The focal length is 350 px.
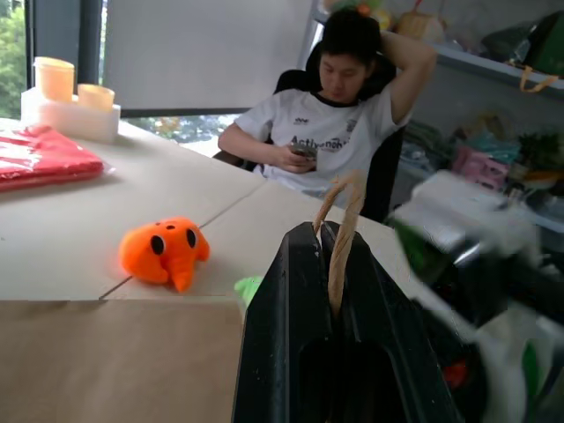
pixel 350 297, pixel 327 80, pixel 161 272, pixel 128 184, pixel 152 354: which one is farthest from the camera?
pixel 327 80

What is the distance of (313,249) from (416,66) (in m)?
0.980

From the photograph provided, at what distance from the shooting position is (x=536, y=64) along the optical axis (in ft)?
4.016

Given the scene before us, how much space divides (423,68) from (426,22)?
563 mm

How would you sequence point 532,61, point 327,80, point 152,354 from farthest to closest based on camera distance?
point 532,61
point 327,80
point 152,354

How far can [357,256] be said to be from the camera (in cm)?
7.3

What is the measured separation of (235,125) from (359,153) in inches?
15.40

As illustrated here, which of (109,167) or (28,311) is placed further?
(109,167)

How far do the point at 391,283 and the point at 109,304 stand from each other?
0.288m

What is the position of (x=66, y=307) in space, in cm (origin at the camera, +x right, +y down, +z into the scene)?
(-17.0, 7.3, 28.1)

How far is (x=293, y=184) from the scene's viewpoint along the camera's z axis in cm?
100.2

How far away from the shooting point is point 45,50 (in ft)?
2.810

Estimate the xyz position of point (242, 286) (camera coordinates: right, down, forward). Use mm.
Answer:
(-34, 66, 330)

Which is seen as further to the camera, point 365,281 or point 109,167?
point 109,167

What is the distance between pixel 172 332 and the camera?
0.292 metres

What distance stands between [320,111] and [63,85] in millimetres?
671

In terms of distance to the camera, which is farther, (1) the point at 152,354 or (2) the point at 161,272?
(2) the point at 161,272

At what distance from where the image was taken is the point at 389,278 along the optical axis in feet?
0.228

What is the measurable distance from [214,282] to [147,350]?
113mm

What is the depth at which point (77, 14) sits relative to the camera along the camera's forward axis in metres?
0.820

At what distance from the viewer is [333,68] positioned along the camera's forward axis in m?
0.929

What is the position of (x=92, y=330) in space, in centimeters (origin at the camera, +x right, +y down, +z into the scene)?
(-14.3, 8.8, 27.0)

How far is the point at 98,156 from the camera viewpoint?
1.907 ft
